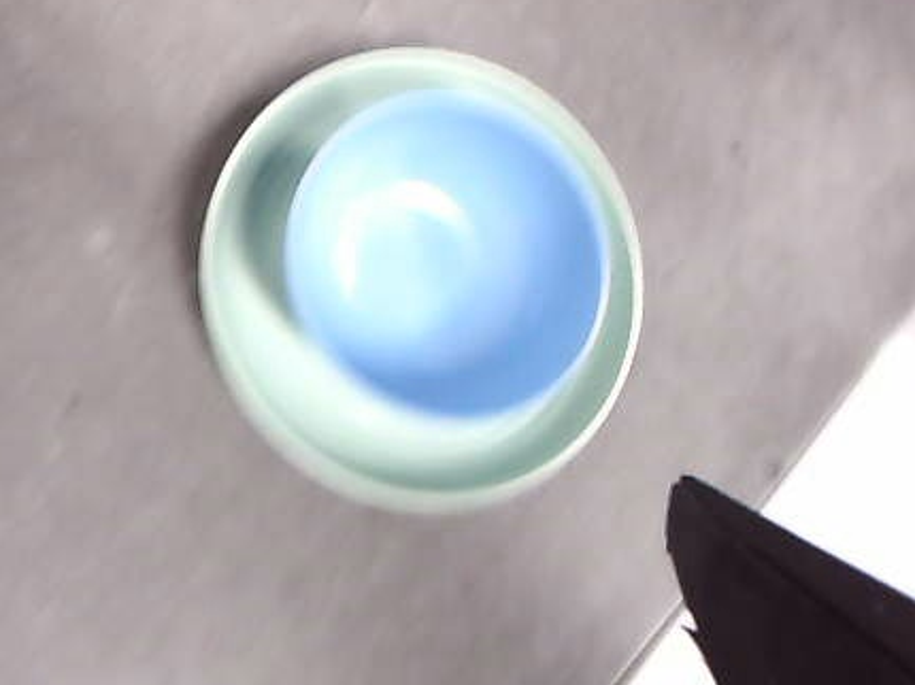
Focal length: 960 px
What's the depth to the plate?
41.8cm
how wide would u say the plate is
20.2cm
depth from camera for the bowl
44.2cm
